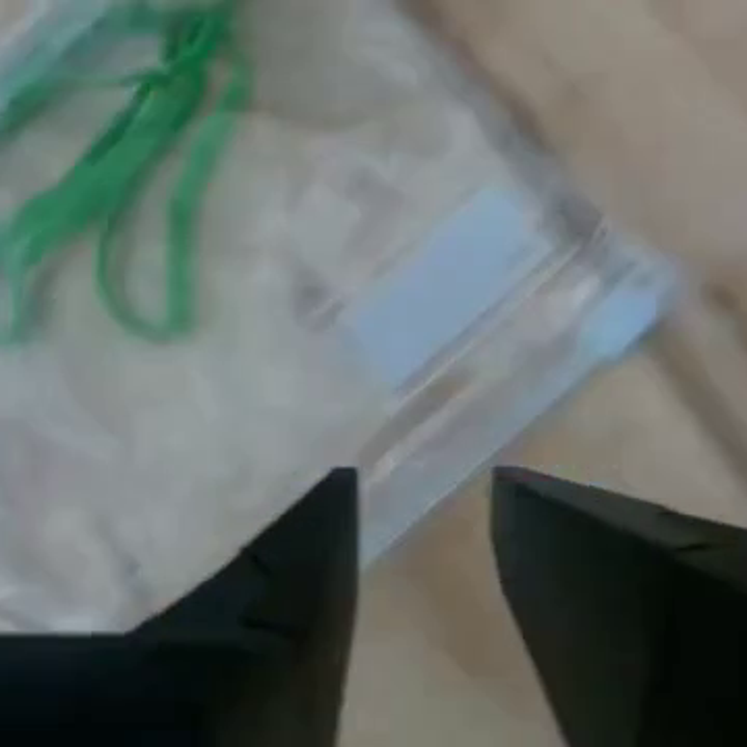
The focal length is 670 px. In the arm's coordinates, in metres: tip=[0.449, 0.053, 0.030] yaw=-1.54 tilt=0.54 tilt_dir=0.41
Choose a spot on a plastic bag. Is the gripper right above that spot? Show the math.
Plastic bag: at (424, 289)
Where the gripper would land: (445, 488)
Error right in the picture ≈ -0.004 m
Error up in the picture ≈ 0.042 m
Picture right, in the arm's axes = (cos(yaw), sin(yaw)) = (cos(-1.54), sin(-1.54)) = (0.031, -1.000)
Picture up, in the arm's axes = (-sin(yaw), cos(yaw)) = (1.000, 0.031)
Move = error right × picture right + error up × picture up = -0.004 × (0.031, -1.000) + 0.042 × (1.000, 0.031) = (0.042, 0.005) m
Target = tip + move = (0.449, 0.053) + (0.042, 0.005) = (0.491, 0.058) m
Length of the move = √(0.042² + 0.005²) = 0.042 m
Lined up (within 0.02 m)? 0.042 ≥ 0.02, so no
